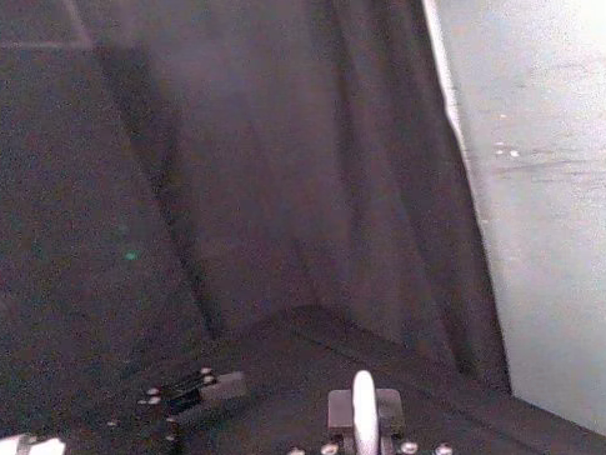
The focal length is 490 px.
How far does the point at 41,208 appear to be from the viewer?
2.325 ft

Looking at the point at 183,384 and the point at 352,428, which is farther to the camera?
the point at 183,384

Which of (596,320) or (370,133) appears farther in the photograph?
(370,133)

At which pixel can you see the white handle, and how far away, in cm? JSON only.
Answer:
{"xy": [365, 419], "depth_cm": 14.6}

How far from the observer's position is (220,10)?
2.448ft

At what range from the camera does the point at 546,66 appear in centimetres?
63.6

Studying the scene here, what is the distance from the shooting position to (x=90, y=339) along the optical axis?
0.755 meters

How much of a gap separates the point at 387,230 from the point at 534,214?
23.8 centimetres

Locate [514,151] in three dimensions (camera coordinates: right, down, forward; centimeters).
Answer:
(32.1, -11.5, 72.8)

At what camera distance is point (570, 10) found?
583 millimetres

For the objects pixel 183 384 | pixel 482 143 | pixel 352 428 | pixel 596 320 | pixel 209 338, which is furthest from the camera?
pixel 209 338

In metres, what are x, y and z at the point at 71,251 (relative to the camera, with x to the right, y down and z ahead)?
(-0.334, 0.035, 0.730)

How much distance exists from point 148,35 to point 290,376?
0.525m

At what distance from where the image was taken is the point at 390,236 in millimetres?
851

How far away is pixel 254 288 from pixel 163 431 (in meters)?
0.490

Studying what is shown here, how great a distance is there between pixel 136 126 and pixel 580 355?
2.496ft

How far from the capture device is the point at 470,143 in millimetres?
799

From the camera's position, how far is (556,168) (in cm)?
67.2
